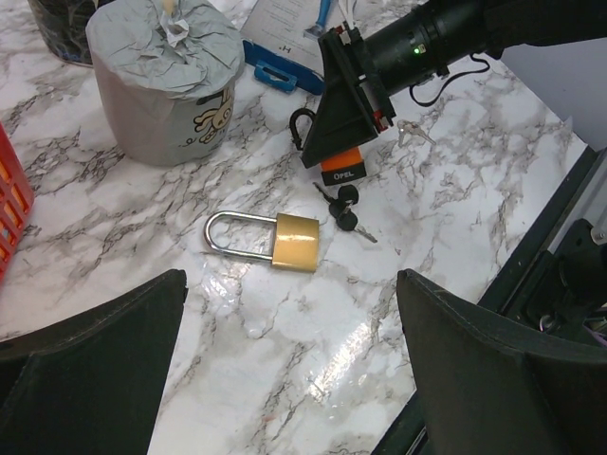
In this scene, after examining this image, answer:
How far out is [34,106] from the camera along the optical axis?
360 mm

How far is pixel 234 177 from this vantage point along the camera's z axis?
39.6 centimetres

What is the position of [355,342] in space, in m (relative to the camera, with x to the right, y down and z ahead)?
(0.049, 0.111, 0.371)

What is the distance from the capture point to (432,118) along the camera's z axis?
1.692 ft

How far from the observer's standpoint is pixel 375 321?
0.385m

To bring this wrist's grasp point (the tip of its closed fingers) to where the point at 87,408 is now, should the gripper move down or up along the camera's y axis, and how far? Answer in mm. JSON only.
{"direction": "down", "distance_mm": 21}

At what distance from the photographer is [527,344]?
74 mm

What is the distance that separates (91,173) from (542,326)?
521 mm

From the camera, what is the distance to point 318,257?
392 mm

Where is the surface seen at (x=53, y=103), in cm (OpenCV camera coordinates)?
(-25.2, -12.8, 36.7)

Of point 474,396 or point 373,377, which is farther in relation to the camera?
point 373,377

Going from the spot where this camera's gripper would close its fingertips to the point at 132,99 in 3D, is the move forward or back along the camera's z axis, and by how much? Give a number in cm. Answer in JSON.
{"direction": "forward", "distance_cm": 13.6}

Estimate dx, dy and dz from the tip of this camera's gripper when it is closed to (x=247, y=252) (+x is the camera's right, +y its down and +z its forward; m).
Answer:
(-0.052, 0.001, 0.216)

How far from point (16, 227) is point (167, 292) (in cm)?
24.6

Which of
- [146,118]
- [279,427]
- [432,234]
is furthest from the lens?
[432,234]

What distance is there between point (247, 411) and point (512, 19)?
37.2 centimetres

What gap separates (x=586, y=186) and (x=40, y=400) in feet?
2.284

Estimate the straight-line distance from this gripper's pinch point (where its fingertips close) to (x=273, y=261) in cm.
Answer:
21.5

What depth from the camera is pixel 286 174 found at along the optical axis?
0.416 metres

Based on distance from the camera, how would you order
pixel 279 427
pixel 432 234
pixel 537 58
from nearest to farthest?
pixel 279 427 → pixel 432 234 → pixel 537 58

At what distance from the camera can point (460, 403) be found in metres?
0.089

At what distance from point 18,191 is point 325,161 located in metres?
0.269

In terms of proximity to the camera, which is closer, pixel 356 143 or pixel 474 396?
pixel 474 396

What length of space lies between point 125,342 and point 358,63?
289mm

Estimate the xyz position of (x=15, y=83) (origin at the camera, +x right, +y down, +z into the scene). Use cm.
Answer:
(-28.7, -14.6, 36.3)

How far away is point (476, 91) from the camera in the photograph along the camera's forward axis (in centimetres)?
56.5

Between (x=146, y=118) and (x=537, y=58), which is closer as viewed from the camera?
(x=146, y=118)
